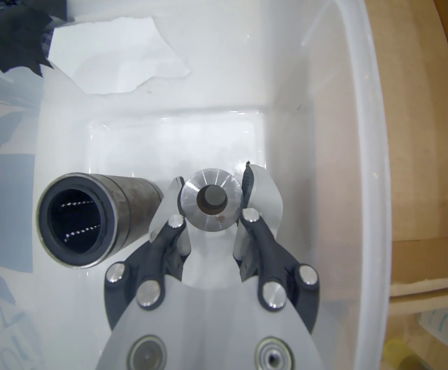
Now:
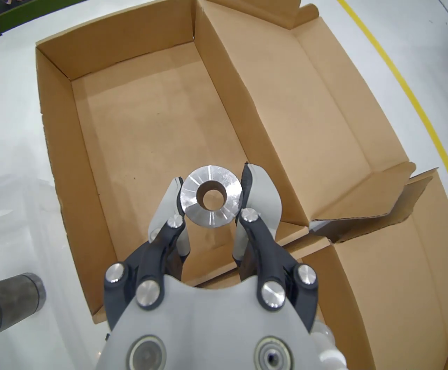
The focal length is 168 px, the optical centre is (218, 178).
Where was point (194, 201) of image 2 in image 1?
moved
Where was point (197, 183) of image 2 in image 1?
moved
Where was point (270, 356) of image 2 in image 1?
on the gripper
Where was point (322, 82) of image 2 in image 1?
out of view
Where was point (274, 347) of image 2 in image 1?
on the gripper
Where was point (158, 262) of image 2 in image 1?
on the gripper
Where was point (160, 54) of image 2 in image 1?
out of view
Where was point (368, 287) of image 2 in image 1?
out of view
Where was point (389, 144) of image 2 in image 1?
out of view
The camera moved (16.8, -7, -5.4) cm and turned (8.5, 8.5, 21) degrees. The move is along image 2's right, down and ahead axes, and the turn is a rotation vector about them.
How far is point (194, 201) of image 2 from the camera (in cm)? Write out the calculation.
Same point in image 1: it moved, so can't triangulate
Estimated depth ≈ 10.2 cm
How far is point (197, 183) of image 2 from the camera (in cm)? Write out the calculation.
Same point in image 1: it moved, so can't triangulate
Estimated depth ≈ 10.6 cm
